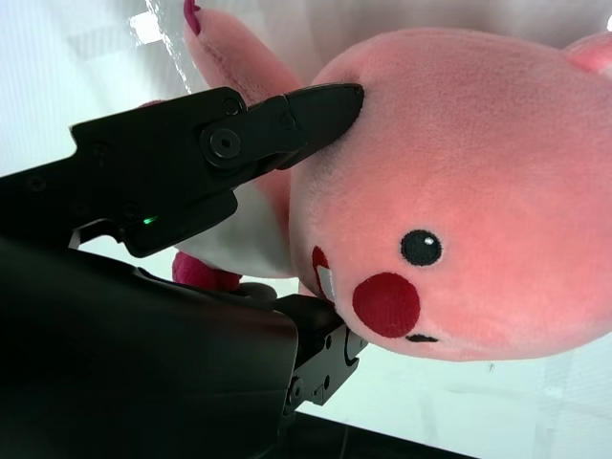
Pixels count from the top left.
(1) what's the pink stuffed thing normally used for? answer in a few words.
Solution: playing with or cuddling
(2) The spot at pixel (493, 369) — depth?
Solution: 24.6 cm
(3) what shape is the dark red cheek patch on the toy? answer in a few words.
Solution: round, like a circle
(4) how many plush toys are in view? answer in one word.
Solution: one
